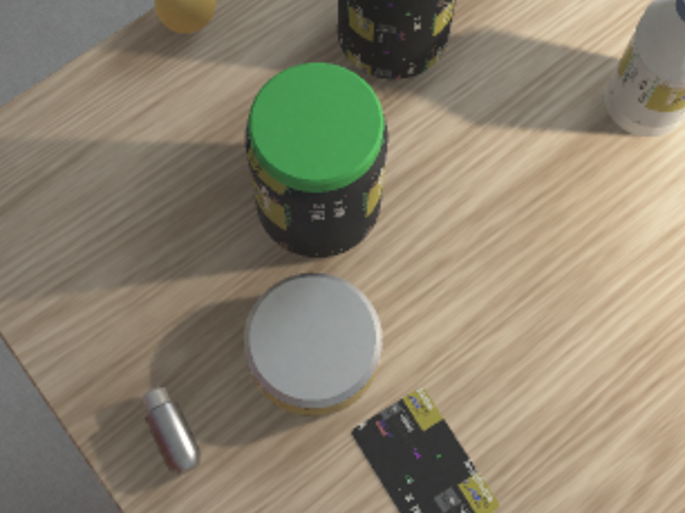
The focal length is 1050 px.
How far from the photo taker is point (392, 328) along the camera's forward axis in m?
0.681

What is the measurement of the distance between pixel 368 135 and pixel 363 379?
0.149 m

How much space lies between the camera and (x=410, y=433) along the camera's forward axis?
25.91 inches

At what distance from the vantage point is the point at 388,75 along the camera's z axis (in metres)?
0.727

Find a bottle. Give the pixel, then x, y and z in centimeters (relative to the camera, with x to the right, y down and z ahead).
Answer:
[670,57], at (19.9, -12.1, 63.7)

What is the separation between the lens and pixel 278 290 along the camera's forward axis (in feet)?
2.138

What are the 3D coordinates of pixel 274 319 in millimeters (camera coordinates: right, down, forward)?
(-42, 38, 646)

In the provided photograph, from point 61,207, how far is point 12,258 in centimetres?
4.7

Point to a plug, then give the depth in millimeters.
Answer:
(171, 431), 635 millimeters

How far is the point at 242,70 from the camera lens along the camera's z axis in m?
0.741

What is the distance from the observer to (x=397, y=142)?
0.724m

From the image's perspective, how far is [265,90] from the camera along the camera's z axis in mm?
599

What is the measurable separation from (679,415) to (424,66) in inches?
11.17

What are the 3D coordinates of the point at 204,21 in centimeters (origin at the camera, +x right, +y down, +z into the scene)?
(-9.7, -16.5, 72.9)

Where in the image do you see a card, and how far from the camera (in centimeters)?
(424, 469), 65.1 centimeters

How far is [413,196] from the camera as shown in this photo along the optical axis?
2.332ft
